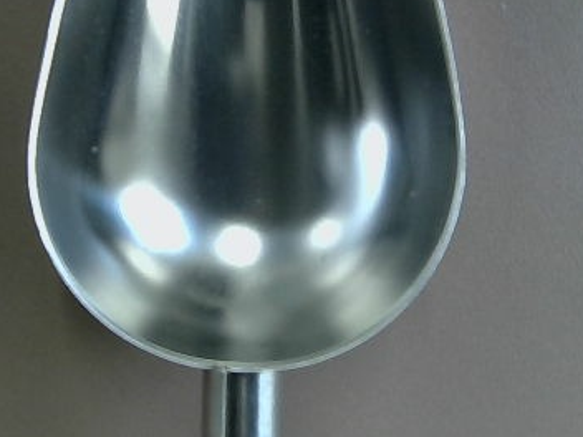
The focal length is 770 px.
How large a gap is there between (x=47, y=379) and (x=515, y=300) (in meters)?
0.132

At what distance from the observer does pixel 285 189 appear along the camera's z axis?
0.193 metres

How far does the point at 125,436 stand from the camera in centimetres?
21.6

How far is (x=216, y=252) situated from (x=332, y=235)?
29 mm

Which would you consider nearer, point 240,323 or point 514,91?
point 240,323

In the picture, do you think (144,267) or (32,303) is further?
(32,303)

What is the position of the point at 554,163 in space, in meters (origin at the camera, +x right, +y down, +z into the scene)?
(0.070, -0.015, 0.212)

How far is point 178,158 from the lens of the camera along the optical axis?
191 millimetres

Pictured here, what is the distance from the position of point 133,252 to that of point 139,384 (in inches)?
1.92

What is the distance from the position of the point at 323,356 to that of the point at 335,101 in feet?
0.207

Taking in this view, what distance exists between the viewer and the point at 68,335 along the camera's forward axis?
212mm

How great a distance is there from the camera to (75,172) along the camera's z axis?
18.0 cm

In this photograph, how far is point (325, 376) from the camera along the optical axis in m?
0.217

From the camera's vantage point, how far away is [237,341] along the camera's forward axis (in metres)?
0.176

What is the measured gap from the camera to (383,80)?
0.189 meters

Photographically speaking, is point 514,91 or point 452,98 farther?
point 514,91

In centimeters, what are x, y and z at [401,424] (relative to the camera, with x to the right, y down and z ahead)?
(3.0, 5.7, 22.0)

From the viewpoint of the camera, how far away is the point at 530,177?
212mm

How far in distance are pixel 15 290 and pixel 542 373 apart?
0.147 meters

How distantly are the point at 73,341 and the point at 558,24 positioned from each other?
157 millimetres

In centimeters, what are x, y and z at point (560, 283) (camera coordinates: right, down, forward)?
(7.3, 1.8, 21.6)
